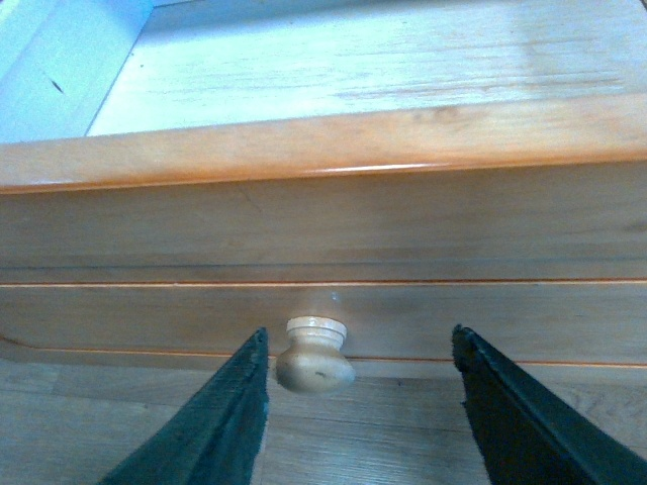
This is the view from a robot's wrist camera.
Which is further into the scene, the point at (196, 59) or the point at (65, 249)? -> the point at (196, 59)
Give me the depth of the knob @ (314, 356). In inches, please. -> about 4.4 in
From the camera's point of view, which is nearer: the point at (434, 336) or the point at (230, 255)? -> the point at (230, 255)
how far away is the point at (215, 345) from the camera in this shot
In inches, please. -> about 5.9 in
